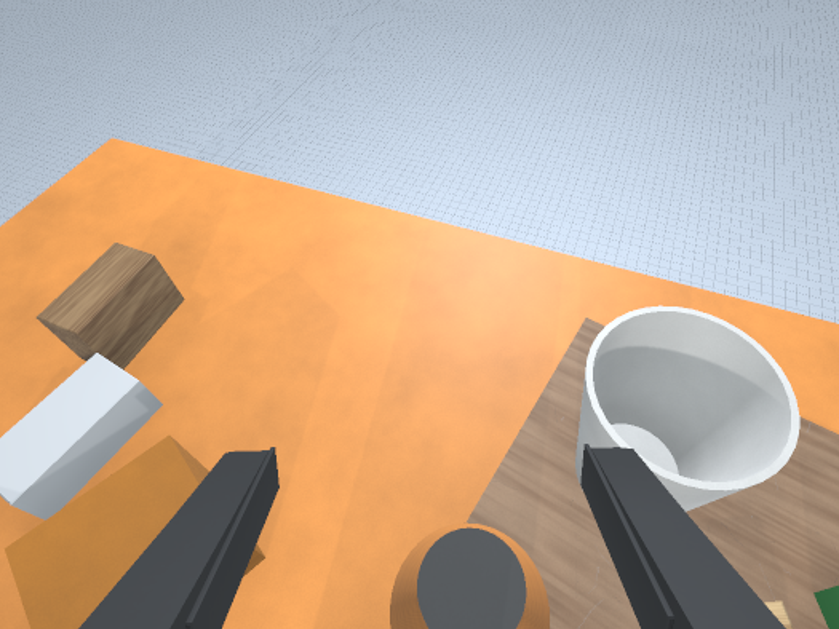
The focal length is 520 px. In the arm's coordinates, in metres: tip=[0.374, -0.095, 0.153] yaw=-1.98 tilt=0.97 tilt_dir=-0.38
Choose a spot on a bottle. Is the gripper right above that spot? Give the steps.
Bottle: at (469, 602)
Where the gripper would land if lowered vertically: (442, 560)
Error right in the image ≈ 0.007 m
Error up in the image ≈ -0.011 m
Image right, in the arm's axes = (cos(yaw), sin(yaw)) = (cos(-1.98), sin(-1.98)) = (-0.398, -0.917)
Image up, in the arm's axes = (-sin(yaw), cos(yaw)) = (0.917, -0.398)
Move = error right × image right + error up × image up = 0.007 × (-0.398, -0.917) + (-0.011) × (0.917, -0.398) = (-0.013, -0.002) m
New position = tip + move = (0.374, -0.095) + (-0.013, -0.002) = (0.361, -0.097) m
Length of the move = √((-0.013)² + (-0.002)²) = 0.013 m
Lined up (within 0.02 m)? 0.013 < 0.02, so yes
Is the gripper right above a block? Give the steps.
Block: at (99, 541)
Where the gripper would land if lowered vertically: (442, 560)
Error right in the image ≈ -0.150 m
Error up in the image ≈ 0.025 m
Image right, in the arm's axes = (cos(yaw), sin(yaw)) = (cos(-1.98), sin(-1.98)) = (-0.398, -0.917)
Image up, in the arm's axes = (-sin(yaw), cos(yaw)) = (0.917, -0.398)
Move = error right × image right + error up × image up = -0.150 × (-0.398, -0.917) + 0.025 × (0.917, -0.398) = (0.083, 0.128) m
New position = tip + move = (0.374, -0.095) + (0.083, 0.128) = (0.457, 0.033) m
Length of the move = √(0.083² + 0.128²) = 0.153 m
Lined up (within 0.02 m)? 0.153 ≥ 0.02, so no
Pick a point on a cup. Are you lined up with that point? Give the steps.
Cup: at (687, 403)
Where the gripper would land if lowered vertically: (442, 560)
Error right in the image ≈ 0.129 m
Error up in the image ≈ 0.090 m
Image right, in the arm's axes = (cos(yaw), sin(yaw)) = (cos(-1.98), sin(-1.98)) = (-0.398, -0.917)
Image up, in the arm's axes = (-sin(yaw), cos(yaw)) = (0.917, -0.398)
Move = error right × image right + error up × image up = 0.129 × (-0.398, -0.917) + 0.090 × (0.917, -0.398) = (0.031, -0.154) m
New position = tip + move = (0.374, -0.095) + (0.031, -0.154) = (0.405, -0.249) m
Length of the move = √(0.031² + (-0.154)²) = 0.157 m
Lined up (within 0.02 m)? 0.157 ≥ 0.02, so no
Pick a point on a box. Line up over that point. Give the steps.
Box: at (66, 438)
Where the gripper would land if lowered vertically: (442, 560)
Error right in the image ≈ -0.208 m
Error up in the image ≈ 0.085 m
Image right, in the arm's axes = (cos(yaw), sin(yaw)) = (cos(-1.98), sin(-1.98)) = (-0.398, -0.917)
Image up, in the arm's axes = (-sin(yaw), cos(yaw)) = (0.917, -0.398)
Move = error right × image right + error up × image up = -0.208 × (-0.398, -0.917) + 0.085 × (0.917, -0.398) = (0.161, 0.157) m
New position = tip + move = (0.374, -0.095) + (0.161, 0.157) = (0.535, 0.062) m
Length of the move = √(0.161² + 0.157²) = 0.225 m
Lined up to begin with (within 0.02 m)? 0.225 ≥ 0.02, so no
